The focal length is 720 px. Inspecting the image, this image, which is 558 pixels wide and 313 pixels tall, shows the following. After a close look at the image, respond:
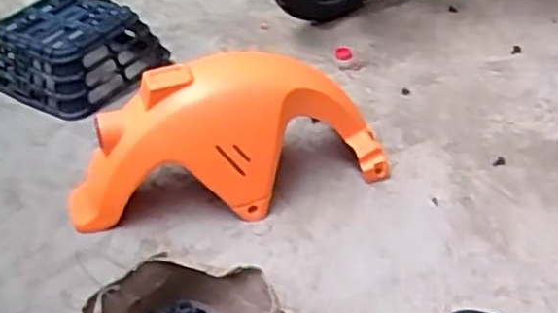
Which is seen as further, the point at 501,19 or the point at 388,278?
the point at 501,19

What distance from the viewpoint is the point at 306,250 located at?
0.963 meters

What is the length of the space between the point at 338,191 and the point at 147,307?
339 mm

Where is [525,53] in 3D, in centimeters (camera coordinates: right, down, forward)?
(46.5, -19.3, 136.1)

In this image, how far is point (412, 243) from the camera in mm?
949

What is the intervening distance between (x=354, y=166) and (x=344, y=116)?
0.271 ft

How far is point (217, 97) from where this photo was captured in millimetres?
991

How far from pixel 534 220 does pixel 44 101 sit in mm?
875

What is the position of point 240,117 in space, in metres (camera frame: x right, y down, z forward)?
(-0.053, -0.054, 0.993)

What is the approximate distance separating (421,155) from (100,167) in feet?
1.581

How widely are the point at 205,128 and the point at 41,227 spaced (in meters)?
0.298

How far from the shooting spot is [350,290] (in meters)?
0.895

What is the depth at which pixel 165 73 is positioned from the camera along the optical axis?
1.002m

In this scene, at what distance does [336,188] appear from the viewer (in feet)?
3.504

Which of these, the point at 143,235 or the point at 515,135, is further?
the point at 515,135

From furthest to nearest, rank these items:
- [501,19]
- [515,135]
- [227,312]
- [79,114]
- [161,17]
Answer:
1. [161,17]
2. [501,19]
3. [79,114]
4. [515,135]
5. [227,312]

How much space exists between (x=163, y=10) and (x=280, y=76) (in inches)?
28.77

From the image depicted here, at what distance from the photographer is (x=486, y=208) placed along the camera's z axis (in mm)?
999

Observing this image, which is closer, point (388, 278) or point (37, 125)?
point (388, 278)

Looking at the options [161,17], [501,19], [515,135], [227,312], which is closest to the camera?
[227,312]

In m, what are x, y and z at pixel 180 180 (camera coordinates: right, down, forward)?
(-0.155, 0.037, 1.143)

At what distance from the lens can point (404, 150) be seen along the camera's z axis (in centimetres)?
113.1

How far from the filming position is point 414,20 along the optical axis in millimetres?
1502
